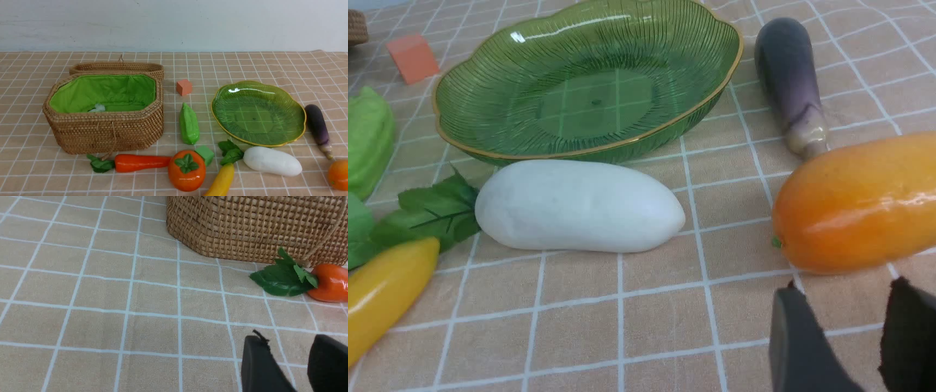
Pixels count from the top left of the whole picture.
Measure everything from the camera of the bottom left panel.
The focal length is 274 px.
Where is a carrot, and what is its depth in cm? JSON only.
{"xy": [340, 284], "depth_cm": 29.6}
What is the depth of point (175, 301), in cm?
27.8
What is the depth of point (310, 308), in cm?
31.8
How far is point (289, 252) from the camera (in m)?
0.322
